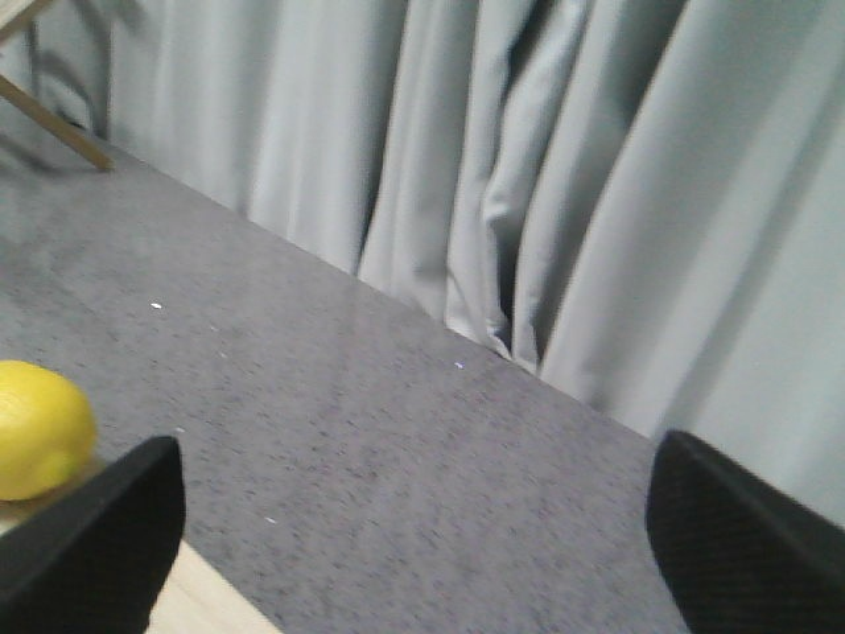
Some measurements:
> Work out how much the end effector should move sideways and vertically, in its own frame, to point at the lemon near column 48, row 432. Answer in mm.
You'd move 176 mm left and 94 mm down.
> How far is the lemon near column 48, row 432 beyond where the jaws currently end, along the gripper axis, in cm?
Around 16.9 cm forward.
